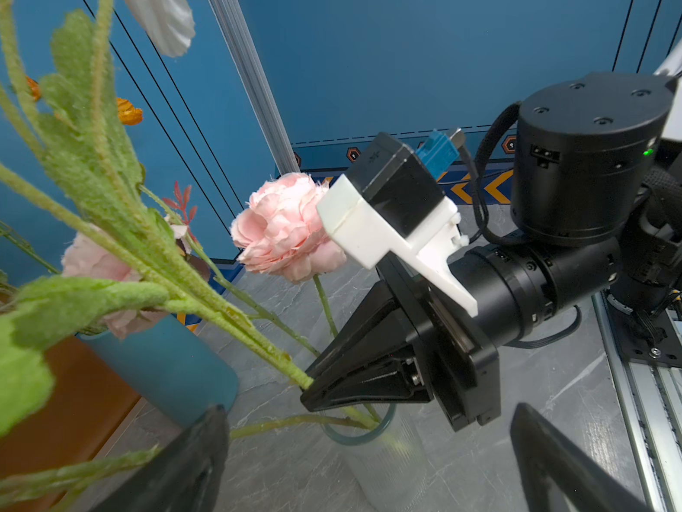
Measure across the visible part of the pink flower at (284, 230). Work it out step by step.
Physical size ≈ 5.8 cm
Edge pixels: (272, 181), (297, 282)
Size in pixels = √((297 − 272)² + (282 − 181)²) = 104 px
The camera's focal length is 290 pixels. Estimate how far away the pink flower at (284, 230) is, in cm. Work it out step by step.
Depth = focal length × physical size ÷ size in pixels = 290 × 5.8 ÷ 104 = 16.2 cm
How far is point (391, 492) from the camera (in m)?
0.29
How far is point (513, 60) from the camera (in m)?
0.56
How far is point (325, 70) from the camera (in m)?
0.68
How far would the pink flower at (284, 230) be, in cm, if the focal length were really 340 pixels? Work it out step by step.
Depth = focal length × physical size ÷ size in pixels = 340 × 5.8 ÷ 104 = 19.0 cm
